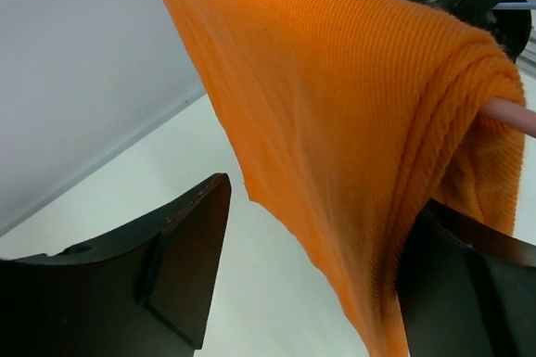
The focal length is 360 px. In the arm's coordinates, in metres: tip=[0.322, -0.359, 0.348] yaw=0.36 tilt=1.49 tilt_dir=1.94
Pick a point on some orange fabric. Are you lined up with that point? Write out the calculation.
Orange fabric: pixel (347, 88)
Going straight down, the gripper lands at: (363, 315)
Gap right in the image: about 0.024 m (measured in the arm's xy plane; from this camera angle, the point appears left of the landing spot)
Gap up in the image: about -0.005 m (measured in the arm's xy plane; from this camera angle, the point appears above the landing spot)
Image right, in the arm's axes = (cos(yaw), sin(yaw)) = (cos(0.36), sin(0.36)) = (0.936, 0.352)
Image up, in the arm's axes = (-sin(yaw), cos(yaw)) = (-0.352, 0.936)
Move = gap right * image right + gap up * image up = 0.024 * (0.936, 0.352) + (-0.005) * (-0.352, 0.936) = (0.024, 0.004) m
New position = tip + move = (0.322, -0.359) + (0.024, 0.004) = (0.346, -0.355) m
Length of the move = sqrt(0.024^2 + 0.004^2) = 0.024 m
Lined up (within 0.02 m)? 0.024 >= 0.02, so no
